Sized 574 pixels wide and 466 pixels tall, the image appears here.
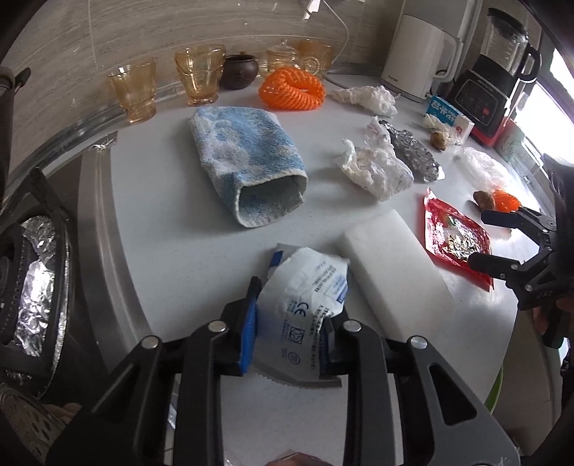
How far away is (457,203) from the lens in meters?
0.222

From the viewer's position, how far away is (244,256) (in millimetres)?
154

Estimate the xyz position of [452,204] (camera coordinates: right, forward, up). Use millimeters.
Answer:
(214, 218, 37)

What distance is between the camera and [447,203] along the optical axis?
21.8 centimetres

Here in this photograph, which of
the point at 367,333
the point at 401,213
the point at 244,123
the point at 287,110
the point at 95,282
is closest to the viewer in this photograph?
the point at 367,333

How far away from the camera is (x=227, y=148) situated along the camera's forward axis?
193mm

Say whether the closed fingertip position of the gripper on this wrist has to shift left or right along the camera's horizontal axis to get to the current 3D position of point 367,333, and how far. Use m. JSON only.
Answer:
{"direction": "right", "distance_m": 0.032}

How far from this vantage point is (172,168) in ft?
0.644

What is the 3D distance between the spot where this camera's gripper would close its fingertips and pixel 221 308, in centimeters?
4.1

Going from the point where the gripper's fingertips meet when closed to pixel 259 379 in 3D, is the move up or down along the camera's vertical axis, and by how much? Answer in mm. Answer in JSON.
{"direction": "down", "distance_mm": 51}

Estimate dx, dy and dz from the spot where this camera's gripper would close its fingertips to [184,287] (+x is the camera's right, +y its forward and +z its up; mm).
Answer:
(-66, 6, -1)

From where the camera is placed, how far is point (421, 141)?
0.980 ft

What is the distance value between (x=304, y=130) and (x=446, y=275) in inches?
9.00

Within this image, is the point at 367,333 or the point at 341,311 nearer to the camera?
the point at 367,333

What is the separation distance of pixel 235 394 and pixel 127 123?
0.366 metres

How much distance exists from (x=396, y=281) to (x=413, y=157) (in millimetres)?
203

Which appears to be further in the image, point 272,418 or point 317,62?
point 317,62

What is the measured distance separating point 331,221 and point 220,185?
92mm

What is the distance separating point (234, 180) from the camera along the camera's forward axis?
143 millimetres

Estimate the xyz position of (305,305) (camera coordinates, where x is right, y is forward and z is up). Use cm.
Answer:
(1.0, 9.2, -3.1)

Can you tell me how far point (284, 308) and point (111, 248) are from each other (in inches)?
5.84

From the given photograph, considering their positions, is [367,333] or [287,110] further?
[287,110]

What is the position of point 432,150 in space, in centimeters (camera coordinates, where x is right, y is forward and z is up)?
(25.2, 29.1, 14.1)

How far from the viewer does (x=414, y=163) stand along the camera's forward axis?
0.782ft

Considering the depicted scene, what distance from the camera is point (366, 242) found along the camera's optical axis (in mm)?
151

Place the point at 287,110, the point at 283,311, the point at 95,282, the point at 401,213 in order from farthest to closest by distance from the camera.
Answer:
the point at 287,110, the point at 401,213, the point at 95,282, the point at 283,311

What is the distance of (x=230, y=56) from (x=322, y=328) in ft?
1.398
